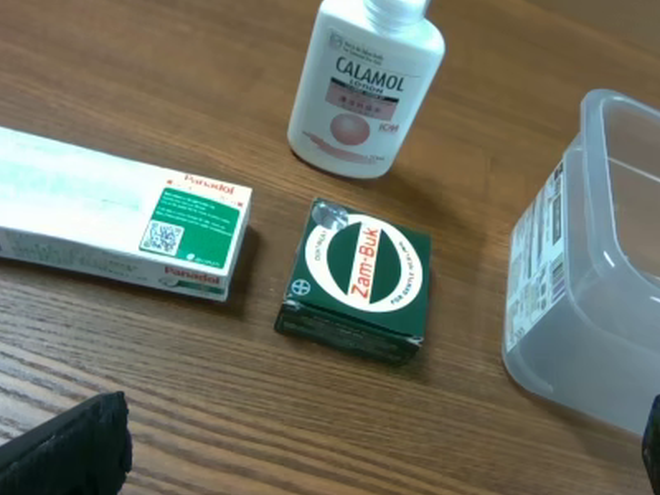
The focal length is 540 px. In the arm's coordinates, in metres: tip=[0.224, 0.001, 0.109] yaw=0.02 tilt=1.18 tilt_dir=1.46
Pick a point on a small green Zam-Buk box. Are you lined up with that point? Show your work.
Small green Zam-Buk box: pixel (358, 287)
Spot straight below the gripper: below the picture
Offset right in the picture ~ 0.019 m
Offset up in the picture ~ 0.097 m
Picture right, in the arm's axes = (cos(yaw), sin(yaw)) = (cos(0.02), sin(0.02)) = (1.000, 0.020)
Picture up, in the arm's axes = (-sin(yaw), cos(yaw)) = (-0.020, 1.000)
Move = offset right * picture right + offset up * picture up = 0.019 * (1.000, 0.020) + 0.097 * (-0.020, 1.000) = (0.017, 0.097) m
Goal = tip + move = (0.224, 0.001) + (0.017, 0.097) = (0.241, 0.098) m
Length of the move = sqrt(0.017**2 + 0.097**2) = 0.098 m
Lined up (within 0.02 m)? 0.098 >= 0.02, so no
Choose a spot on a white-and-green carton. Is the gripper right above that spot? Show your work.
White-and-green carton: pixel (32, 198)
Spot straight below the gripper: below the picture
Offset right in the picture ~ -0.115 m
Offset up in the picture ~ 0.107 m
Picture right, in the arm's axes = (cos(yaw), sin(yaw)) = (cos(0.02), sin(0.02)) = (1.000, 0.020)
Picture up, in the arm's axes = (-sin(yaw), cos(yaw)) = (-0.020, 1.000)
Move = offset right * picture right + offset up * picture up = -0.115 * (1.000, 0.020) + 0.107 * (-0.020, 1.000) = (-0.117, 0.105) m
Goal = tip + move = (0.224, 0.001) + (-0.117, 0.105) = (0.107, 0.106) m
Length of the move = sqrt((-0.117)**2 + 0.105**2) = 0.157 m
Lined up (within 0.02 m)? 0.157 >= 0.02, so no
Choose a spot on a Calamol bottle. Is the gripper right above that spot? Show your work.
Calamol bottle: pixel (377, 47)
Spot straight below the gripper: below the picture
Offset right in the picture ~ 0.006 m
Offset up in the picture ~ 0.186 m
Picture right, in the arm's axes = (cos(yaw), sin(yaw)) = (cos(0.02), sin(0.02)) = (1.000, 0.020)
Picture up, in the arm's axes = (-sin(yaw), cos(yaw)) = (-0.020, 1.000)
Move = offset right * picture right + offset up * picture up = 0.006 * (1.000, 0.020) + 0.186 * (-0.020, 1.000) = (0.002, 0.186) m
Goal = tip + move = (0.224, 0.001) + (0.002, 0.186) = (0.226, 0.187) m
Length of the move = sqrt(0.002**2 + 0.186**2) = 0.186 m
Lined up (within 0.02 m)? 0.186 >= 0.02, so no
